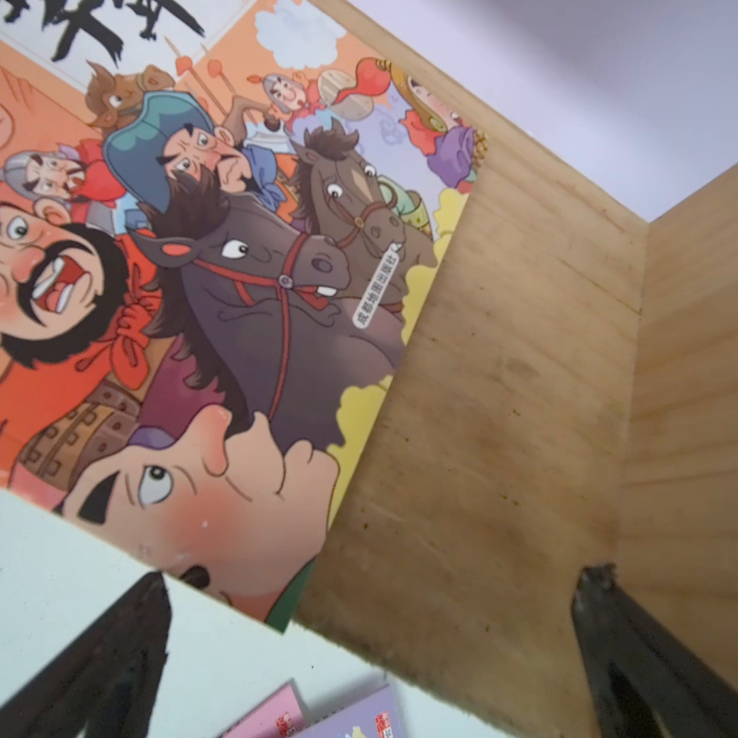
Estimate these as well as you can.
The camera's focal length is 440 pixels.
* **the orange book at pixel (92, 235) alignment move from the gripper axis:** Left 0.072m, up 0.061m.
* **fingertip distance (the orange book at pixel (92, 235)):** 0.107m.
